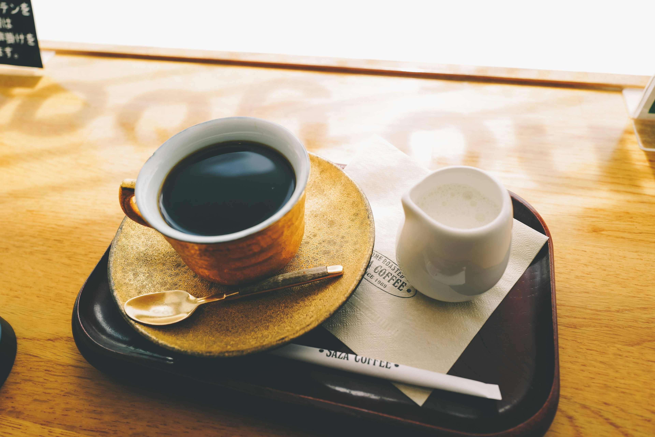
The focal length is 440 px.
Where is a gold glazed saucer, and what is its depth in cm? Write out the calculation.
Position in the image: (255, 312)
Edge pixels: (123, 316), (372, 238)
Apparent size = sqrt((372 - 123)^2 + (316 - 238)^2) = 261 px
Real size ≈ 14.2 cm
Distance from the camera = focal length * real size / apparent size = 440 * 14.2 / 261 = 23.9 cm
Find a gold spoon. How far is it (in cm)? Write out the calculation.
Position in the image: (188, 305)
Edge pixels: (128, 314), (342, 269)
Apparent size = sqrt((342 - 128)^2 + (314 - 269)^2) = 219 px
Real size ≈ 11.3 cm
Distance from the camera = focal length * real size / apparent size = 440 * 11.3 / 219 = 22.7 cm
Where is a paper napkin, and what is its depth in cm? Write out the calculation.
Position in the image: (414, 313)
Edge pixels: (386, 142), (424, 401)
Apparent size = sqrt((424 - 386)^2 + (401 - 142)^2) = 262 px
Real size ≈ 14.5 cm
Distance from the camera = focal length * real size / apparent size = 440 * 14.5 / 262 = 24.4 cm
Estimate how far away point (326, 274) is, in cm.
23.2
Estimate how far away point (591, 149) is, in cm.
34.7
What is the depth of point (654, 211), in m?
0.30
